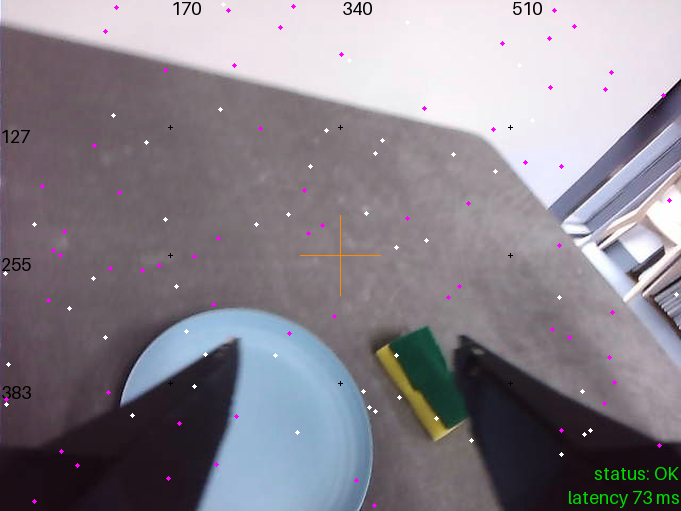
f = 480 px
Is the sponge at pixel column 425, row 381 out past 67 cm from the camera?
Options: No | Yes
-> No
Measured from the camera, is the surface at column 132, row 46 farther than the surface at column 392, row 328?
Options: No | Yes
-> Yes
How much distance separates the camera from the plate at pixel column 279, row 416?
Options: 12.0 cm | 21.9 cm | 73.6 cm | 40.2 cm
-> 40.2 cm
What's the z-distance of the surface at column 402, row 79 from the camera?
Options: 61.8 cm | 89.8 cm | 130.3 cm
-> 89.8 cm
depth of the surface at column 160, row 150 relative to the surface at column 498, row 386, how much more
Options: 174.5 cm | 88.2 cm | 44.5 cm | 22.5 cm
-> 44.5 cm
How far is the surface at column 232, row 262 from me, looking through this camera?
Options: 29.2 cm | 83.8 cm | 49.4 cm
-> 49.4 cm
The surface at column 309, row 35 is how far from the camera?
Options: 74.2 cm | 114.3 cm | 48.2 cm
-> 74.2 cm
